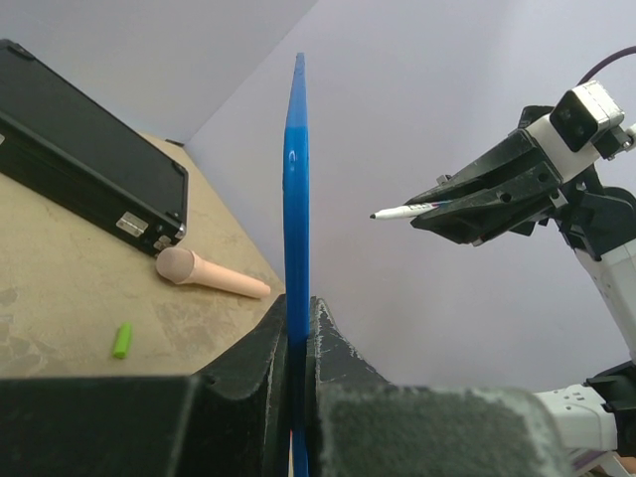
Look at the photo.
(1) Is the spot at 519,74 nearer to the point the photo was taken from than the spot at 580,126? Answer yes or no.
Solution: No
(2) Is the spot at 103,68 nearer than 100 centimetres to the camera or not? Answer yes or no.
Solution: Yes
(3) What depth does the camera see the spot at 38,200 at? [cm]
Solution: Approx. 43.8 centimetres
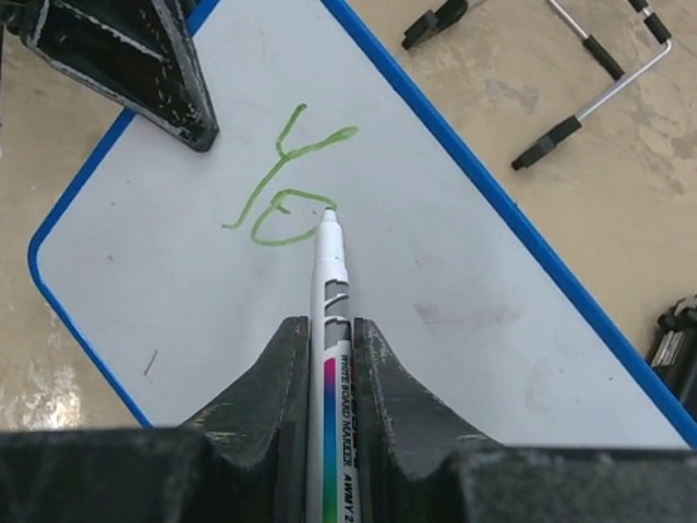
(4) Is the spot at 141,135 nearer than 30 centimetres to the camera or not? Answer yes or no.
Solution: Yes
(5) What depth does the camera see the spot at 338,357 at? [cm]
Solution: Approx. 12.5 centimetres
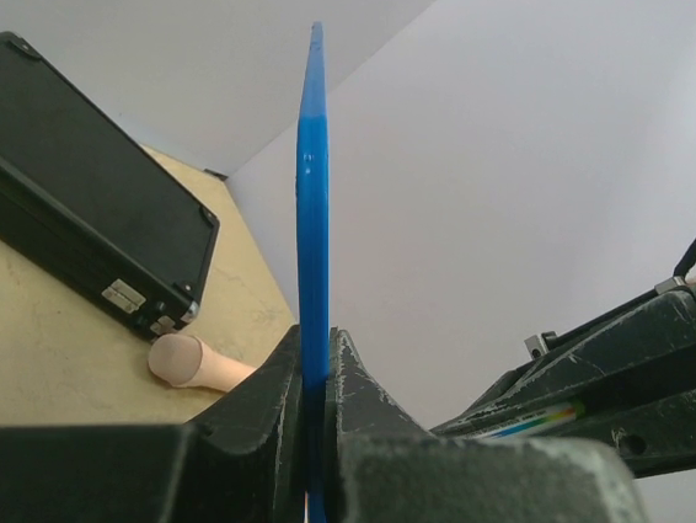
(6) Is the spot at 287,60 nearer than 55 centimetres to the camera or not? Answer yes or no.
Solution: No
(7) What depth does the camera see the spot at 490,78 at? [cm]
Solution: Approx. 76.7 centimetres
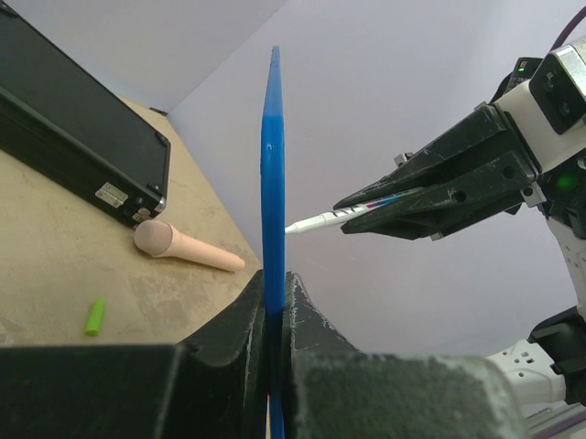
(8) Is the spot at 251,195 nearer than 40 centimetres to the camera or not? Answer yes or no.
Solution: No
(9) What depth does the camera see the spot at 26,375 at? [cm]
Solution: Approx. 4.1 centimetres
